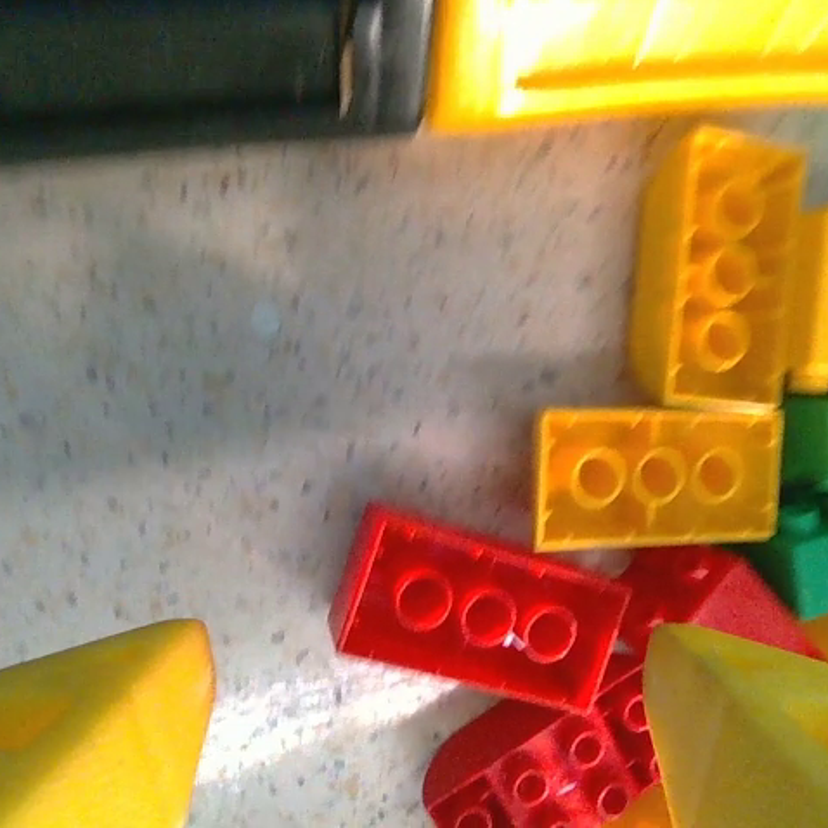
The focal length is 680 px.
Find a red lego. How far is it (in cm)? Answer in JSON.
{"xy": [435, 598], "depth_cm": 15.1}
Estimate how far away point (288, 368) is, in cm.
16.1
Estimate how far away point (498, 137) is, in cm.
16.8
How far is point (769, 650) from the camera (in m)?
0.079
